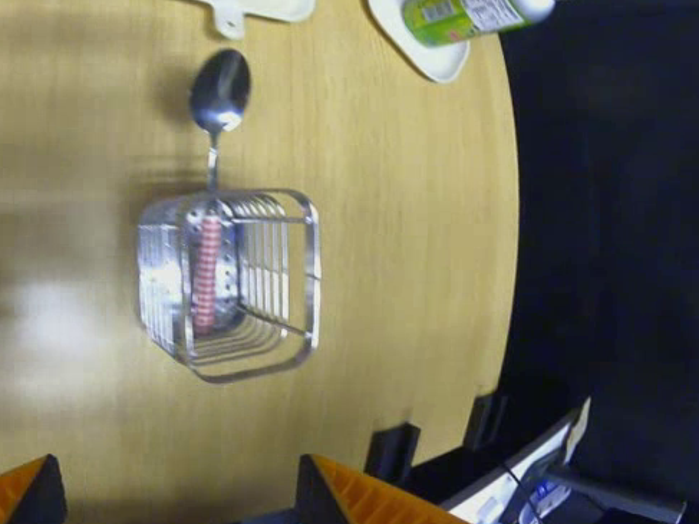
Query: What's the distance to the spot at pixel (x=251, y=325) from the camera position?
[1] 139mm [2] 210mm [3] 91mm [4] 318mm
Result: 4
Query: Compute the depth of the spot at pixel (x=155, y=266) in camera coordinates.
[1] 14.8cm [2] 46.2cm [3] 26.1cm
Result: 3
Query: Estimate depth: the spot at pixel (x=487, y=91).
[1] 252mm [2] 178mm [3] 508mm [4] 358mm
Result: 3
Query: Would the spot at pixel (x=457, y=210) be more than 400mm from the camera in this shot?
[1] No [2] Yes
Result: 2
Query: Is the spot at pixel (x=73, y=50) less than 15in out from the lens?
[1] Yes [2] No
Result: 1
